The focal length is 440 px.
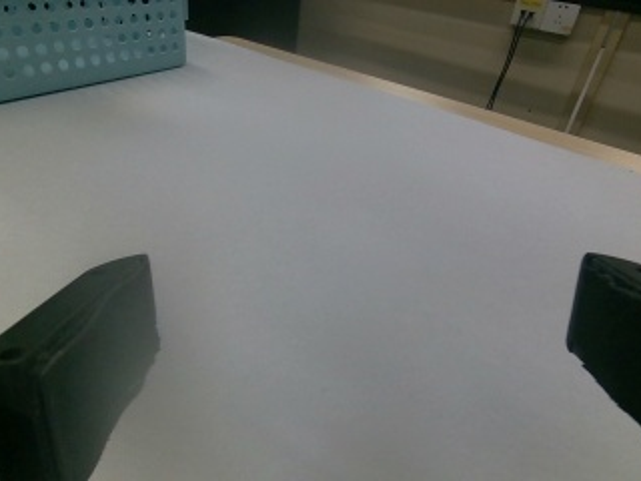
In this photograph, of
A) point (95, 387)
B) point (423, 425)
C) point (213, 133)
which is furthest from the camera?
point (213, 133)

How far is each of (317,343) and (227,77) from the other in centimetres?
36.5

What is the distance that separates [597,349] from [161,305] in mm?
173

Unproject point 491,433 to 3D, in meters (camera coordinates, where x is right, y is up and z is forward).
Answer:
(0.064, -0.072, 0.161)

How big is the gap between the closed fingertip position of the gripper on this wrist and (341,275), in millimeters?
115

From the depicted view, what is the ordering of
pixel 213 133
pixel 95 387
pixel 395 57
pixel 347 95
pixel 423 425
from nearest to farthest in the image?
pixel 95 387 < pixel 423 425 < pixel 213 133 < pixel 347 95 < pixel 395 57

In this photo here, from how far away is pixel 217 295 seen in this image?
20.9 centimetres

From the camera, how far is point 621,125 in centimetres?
130.4

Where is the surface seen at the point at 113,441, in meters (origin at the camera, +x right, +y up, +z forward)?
(-0.072, -0.070, 0.150)

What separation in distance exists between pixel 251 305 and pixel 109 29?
0.34 meters

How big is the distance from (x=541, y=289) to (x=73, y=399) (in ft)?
0.73

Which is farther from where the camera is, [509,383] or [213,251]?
[213,251]

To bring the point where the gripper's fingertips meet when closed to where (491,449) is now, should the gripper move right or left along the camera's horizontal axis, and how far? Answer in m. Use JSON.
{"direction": "right", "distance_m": 0.053}

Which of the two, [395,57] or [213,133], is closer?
[213,133]

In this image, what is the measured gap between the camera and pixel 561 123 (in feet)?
4.55

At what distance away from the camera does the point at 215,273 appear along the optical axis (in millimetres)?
221

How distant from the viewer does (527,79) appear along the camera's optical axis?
54.14 inches

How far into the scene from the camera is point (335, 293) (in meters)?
0.21

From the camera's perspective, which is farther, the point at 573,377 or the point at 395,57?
the point at 395,57

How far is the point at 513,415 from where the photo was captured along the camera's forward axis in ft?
0.55

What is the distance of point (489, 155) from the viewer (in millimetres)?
356

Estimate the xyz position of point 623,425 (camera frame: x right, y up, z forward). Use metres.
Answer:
(0.117, -0.072, 0.167)

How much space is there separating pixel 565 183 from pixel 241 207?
0.24 meters

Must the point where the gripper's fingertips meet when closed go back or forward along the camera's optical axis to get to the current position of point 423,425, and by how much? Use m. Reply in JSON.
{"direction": "forward", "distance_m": 0.050}

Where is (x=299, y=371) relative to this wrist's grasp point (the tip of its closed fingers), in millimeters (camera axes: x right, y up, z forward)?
(-18, -47, 66)

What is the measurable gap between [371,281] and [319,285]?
0.089 ft

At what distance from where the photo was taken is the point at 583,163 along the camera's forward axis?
358 mm
